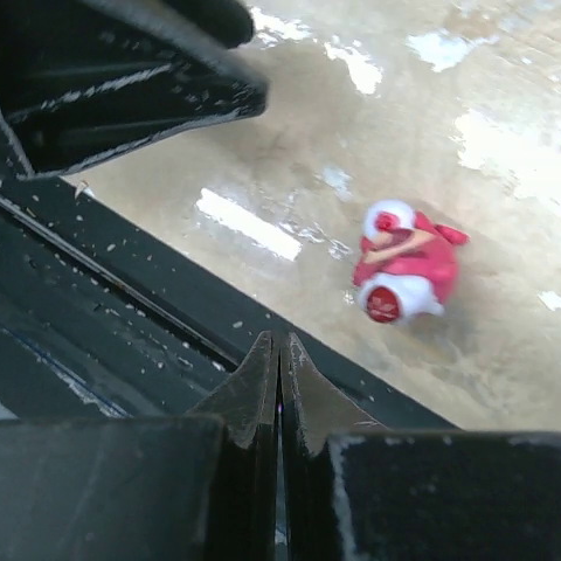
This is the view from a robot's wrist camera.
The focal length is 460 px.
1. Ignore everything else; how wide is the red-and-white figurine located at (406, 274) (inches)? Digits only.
1.5
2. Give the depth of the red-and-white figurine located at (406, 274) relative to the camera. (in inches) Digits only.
6.2
